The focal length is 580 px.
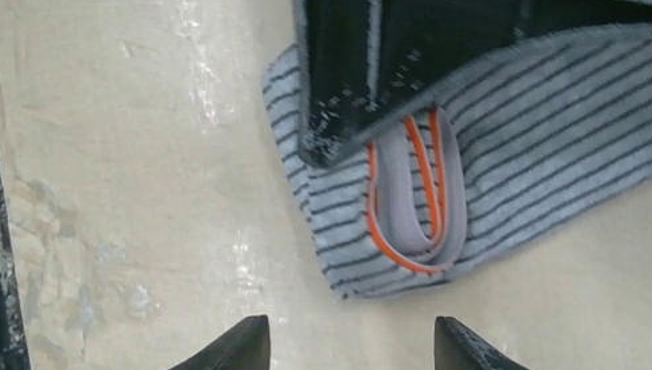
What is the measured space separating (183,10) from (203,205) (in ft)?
0.26

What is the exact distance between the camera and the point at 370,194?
0.20 m

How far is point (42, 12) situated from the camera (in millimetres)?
247

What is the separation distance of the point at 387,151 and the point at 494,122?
4.1 cm

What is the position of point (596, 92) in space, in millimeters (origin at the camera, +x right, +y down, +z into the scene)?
(98, -33, 202)

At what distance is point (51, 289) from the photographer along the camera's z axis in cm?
24.6

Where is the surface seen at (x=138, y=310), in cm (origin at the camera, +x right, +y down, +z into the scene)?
(-7.6, 5.1, 23.9)

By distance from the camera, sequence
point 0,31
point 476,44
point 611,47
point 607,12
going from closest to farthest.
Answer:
point 607,12 → point 476,44 → point 611,47 → point 0,31

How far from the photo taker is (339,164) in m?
0.21

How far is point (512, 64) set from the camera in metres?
0.20

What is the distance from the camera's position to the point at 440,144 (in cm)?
20.0

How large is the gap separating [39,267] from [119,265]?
35mm

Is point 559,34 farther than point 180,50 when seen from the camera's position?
No

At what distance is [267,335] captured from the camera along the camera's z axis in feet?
0.46

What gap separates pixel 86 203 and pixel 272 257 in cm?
8.1

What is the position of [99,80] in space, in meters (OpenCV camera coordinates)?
(-0.093, -0.043, 0.243)

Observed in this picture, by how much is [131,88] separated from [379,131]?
0.11m

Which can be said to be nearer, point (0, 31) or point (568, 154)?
point (568, 154)

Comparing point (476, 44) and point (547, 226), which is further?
point (547, 226)

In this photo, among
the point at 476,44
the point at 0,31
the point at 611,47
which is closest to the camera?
the point at 476,44

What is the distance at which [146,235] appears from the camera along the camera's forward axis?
23.9 cm

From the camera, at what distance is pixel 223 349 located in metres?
0.11

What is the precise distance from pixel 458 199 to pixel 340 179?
1.65 inches
